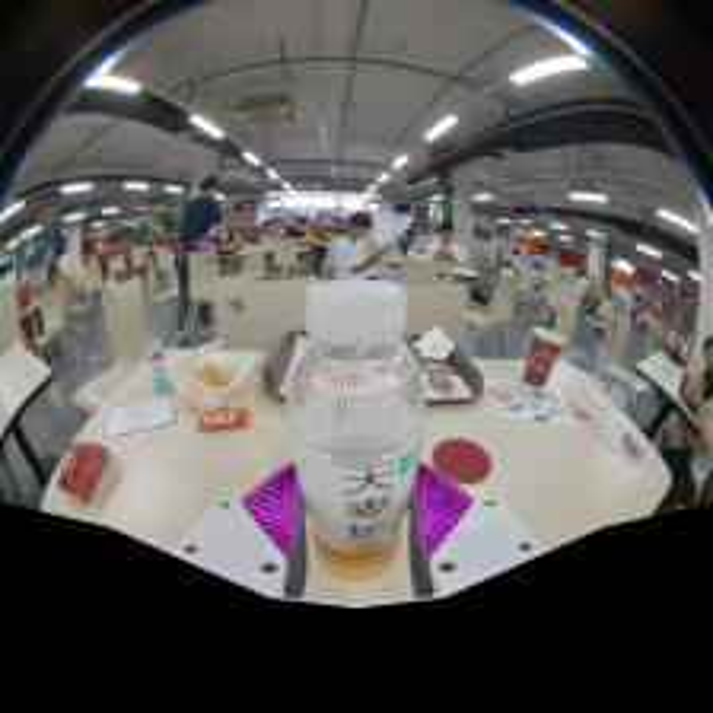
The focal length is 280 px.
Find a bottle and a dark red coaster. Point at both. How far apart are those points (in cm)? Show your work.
Bottle: at (354, 402), depth ≈ 8.9 cm
Dark red coaster: at (463, 463), depth ≈ 35.1 cm
Difference in the image plane ≈ 20.2 cm
Depth difference = 35.1 - 8.9 = 26.2 cm
Distance = √(difference in the image plane² + depth difference²) = √(20.2² + 26.2²) = 33.1 cm
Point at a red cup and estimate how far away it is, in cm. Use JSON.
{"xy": [545, 345], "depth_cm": 50.9}
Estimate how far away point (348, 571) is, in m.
0.125
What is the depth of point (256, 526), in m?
0.080
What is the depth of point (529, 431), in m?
0.413
